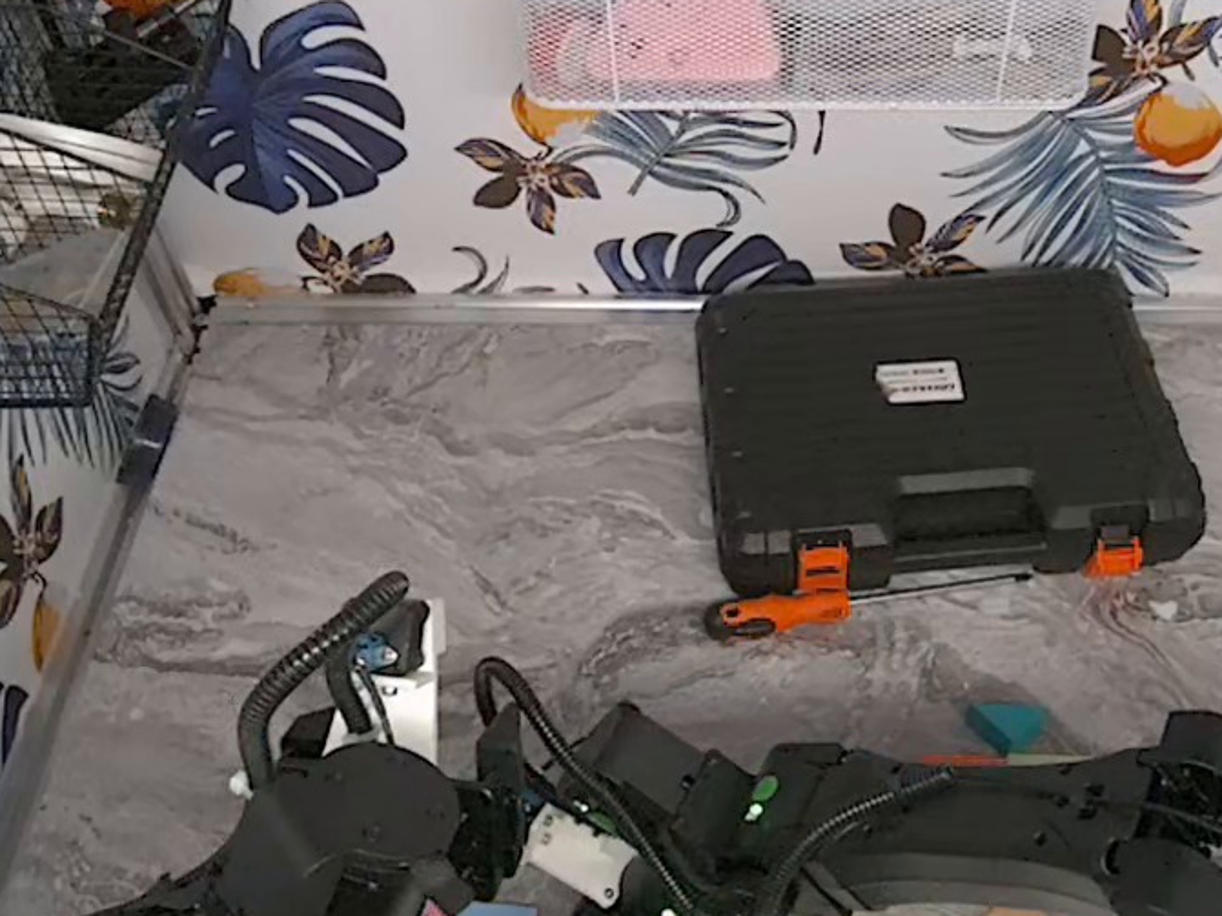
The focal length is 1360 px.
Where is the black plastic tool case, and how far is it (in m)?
(873, 423), 1.085 m
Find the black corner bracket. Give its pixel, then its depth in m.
(161, 412), 1.163 m
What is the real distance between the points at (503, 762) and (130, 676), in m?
0.526
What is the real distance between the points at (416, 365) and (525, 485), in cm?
17.2
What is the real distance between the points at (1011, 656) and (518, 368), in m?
0.499
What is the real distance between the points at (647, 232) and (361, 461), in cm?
32.2
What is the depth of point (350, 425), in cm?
116.3
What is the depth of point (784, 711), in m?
0.987
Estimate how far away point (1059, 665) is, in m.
1.014
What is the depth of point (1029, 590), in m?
1.058
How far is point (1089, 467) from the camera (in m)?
1.030
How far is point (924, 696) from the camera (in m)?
0.998
